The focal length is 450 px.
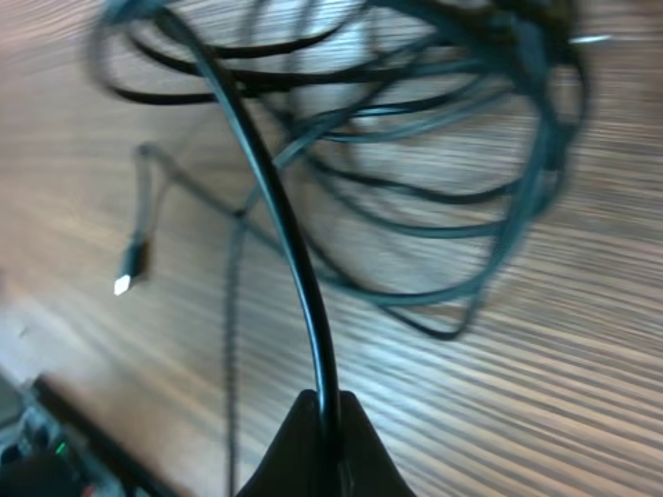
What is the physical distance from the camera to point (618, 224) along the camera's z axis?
13.3 centimetres

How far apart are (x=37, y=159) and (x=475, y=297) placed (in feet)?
1.278

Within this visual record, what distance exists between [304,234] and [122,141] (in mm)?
163

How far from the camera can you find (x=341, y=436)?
2.83 inches

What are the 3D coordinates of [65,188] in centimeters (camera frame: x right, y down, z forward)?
(-21.7, -4.9, 36.3)

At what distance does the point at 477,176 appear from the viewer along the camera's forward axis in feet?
0.512

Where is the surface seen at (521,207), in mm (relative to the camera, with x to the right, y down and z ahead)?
(63, -14, 149)

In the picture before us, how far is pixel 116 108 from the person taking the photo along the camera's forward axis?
28.8 centimetres

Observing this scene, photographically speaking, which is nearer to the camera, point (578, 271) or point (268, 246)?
point (578, 271)

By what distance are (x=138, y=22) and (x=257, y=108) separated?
0.349ft

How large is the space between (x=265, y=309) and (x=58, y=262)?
0.898 feet

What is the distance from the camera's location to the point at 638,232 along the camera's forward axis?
130 millimetres

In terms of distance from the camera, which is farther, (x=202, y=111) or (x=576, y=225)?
(x=202, y=111)

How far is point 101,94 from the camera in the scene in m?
0.296

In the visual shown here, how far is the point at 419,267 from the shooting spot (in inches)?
7.01

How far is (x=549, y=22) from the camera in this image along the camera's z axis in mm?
132

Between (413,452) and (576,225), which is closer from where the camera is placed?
(576,225)
